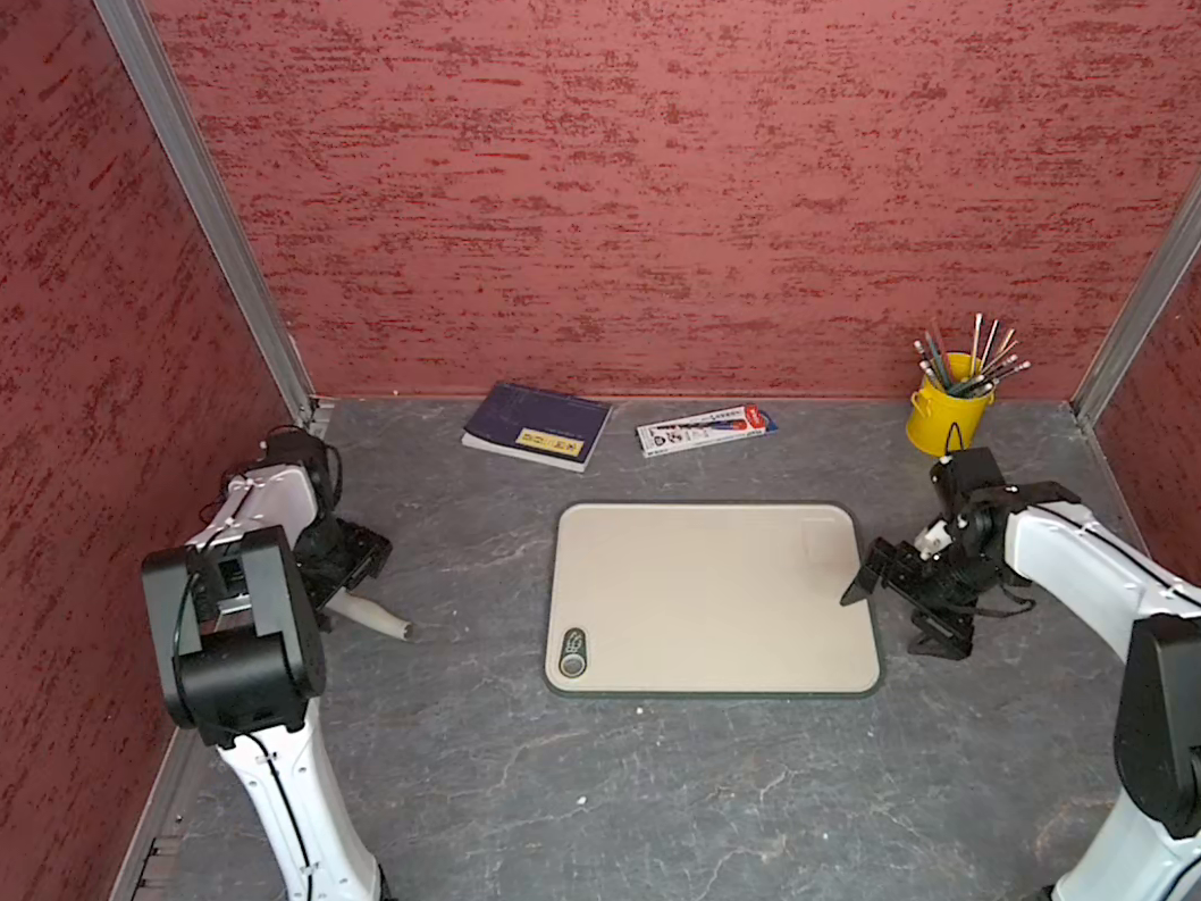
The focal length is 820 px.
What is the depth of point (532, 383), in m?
1.256
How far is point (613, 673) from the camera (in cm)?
94.7
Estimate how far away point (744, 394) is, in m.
1.268
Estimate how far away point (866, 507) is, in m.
1.121
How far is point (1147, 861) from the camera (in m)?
0.556
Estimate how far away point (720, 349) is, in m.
1.203
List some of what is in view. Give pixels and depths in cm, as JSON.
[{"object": "dark purple book", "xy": [544, 427], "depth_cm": 118.5}, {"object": "pens in bucket", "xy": [993, 355], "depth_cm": 110.5}, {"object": "white blue pen box", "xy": [725, 424], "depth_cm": 119.2}]
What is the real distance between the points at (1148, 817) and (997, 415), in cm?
78.7
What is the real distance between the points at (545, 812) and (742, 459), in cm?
54.4
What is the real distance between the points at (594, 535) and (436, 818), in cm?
38.8
